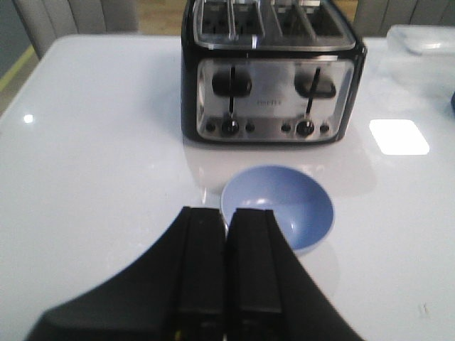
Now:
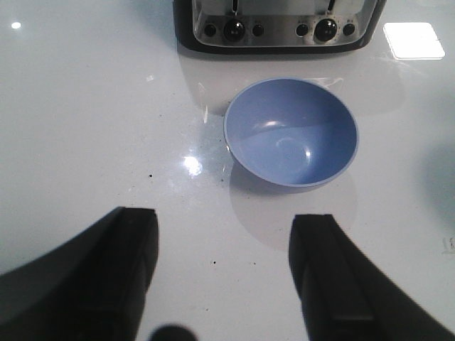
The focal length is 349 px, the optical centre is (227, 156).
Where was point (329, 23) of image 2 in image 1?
[308, 123]
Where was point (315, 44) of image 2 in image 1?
[297, 139]
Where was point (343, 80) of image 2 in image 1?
[322, 168]
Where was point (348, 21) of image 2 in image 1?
[323, 122]
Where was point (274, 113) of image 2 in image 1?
[264, 193]
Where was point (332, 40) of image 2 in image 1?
[311, 136]
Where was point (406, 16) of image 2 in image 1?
[373, 118]
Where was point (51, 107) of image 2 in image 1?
[72, 188]
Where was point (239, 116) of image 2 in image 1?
[234, 195]
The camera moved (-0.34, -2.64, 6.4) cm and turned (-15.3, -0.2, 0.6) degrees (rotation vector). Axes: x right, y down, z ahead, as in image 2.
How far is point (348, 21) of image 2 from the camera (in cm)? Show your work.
Match in image 1: (323, 122)
Lens distortion: small
Corrected for the turn = (323, 122) rotated by (15.3, 0.2, -0.6) degrees = (330, 22)
Parallax in x = 330 − 348 = -18 px
Pixels from centre = 330 − 227 = 103 px
Depth = (focal length × move right − pixels from centre × move ahead) / parallax = (349 × (-0.34) − 103 × 6.4) / (-18) = (-118.66 − 659.2) / (-18) = -777.86 / (-18) = 43.2 cm
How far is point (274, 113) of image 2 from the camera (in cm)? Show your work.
Match in image 1: (264, 193)
Lens distortion: small
Corrected for the turn = (264, 193) rotated by (15.3, 0.2, -0.6) degrees = (265, 99)
Parallax in y = 99 − 113 = -14 px
Pixels from centre = 99 − 156 = -57 px
Depth = (focal length × move down − pixels from centre × move ahead) / parallax = (349 × (-2.64) − (-57) × 6.4) / (-14) = (-921.36 − (-364.8)) / (-14) = -556.56 / (-14) = 39.8 cm
